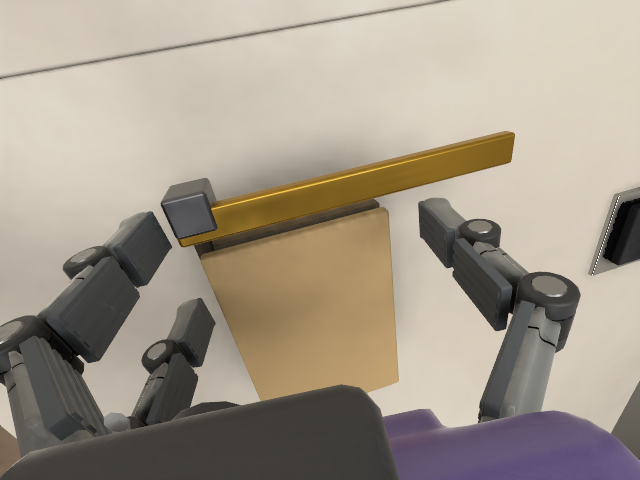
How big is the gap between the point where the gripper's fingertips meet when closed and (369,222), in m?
0.048

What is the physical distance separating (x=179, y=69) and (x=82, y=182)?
9.1 cm

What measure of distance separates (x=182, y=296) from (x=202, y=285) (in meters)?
0.018

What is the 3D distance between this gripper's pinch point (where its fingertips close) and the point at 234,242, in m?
0.048

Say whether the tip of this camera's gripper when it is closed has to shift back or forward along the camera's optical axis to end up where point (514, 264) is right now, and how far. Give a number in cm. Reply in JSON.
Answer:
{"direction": "back", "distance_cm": 4.6}

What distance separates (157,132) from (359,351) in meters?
0.199

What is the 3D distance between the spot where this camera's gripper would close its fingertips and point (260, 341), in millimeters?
82

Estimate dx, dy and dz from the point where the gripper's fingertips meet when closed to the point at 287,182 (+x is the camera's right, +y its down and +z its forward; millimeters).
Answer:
(-14, -46, 66)

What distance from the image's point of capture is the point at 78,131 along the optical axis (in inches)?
6.95

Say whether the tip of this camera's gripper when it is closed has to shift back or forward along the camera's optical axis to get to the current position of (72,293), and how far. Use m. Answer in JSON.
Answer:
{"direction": "back", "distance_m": 0.061}

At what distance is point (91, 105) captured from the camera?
173mm

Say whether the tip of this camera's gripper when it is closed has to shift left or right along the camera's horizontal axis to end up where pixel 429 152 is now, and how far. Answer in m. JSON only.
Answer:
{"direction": "right", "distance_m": 0.064}

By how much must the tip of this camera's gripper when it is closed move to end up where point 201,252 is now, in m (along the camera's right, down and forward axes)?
(-0.059, 0.002, 0.022)

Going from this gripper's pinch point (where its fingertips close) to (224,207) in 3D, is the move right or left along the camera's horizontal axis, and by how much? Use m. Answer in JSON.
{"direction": "left", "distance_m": 0.035}

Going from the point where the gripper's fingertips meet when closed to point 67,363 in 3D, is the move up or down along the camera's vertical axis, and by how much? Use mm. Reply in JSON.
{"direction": "down", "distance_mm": 28}

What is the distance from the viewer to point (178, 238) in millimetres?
142

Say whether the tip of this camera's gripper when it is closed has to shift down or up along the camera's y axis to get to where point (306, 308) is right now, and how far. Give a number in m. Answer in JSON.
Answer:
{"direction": "down", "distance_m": 0.039}

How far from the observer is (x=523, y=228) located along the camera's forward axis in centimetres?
29.8

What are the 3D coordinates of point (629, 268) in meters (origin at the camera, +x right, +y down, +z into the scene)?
(0.372, 0.034, 0.371)

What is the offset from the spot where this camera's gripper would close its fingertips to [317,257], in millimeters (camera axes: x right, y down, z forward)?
(7, 5, 28)
